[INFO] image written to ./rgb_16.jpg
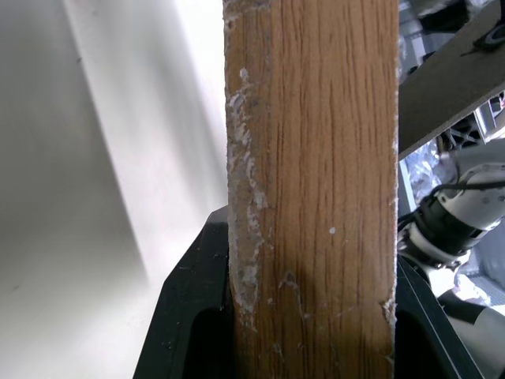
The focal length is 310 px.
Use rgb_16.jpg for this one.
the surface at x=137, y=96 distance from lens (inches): 6.9
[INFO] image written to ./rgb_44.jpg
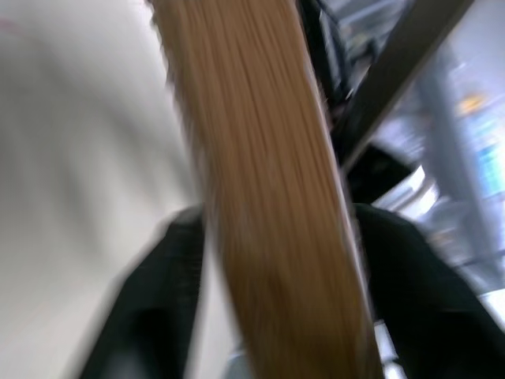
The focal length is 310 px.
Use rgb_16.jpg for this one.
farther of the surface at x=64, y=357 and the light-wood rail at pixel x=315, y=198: surface at x=64, y=357
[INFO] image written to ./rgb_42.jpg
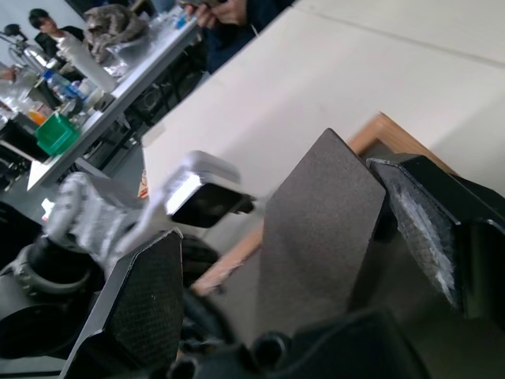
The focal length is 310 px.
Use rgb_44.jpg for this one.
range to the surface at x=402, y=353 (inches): 2.6
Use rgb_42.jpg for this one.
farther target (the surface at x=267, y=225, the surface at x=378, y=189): surface at x=267, y=225
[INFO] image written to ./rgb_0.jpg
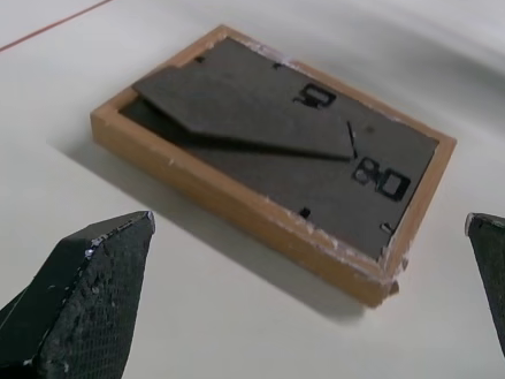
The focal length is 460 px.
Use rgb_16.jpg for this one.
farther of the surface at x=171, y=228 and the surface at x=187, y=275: surface at x=171, y=228
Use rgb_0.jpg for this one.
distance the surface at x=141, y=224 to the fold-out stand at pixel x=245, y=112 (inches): 5.9
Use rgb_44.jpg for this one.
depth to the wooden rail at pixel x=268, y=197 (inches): 2.6
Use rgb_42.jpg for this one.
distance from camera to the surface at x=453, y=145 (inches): 9.2
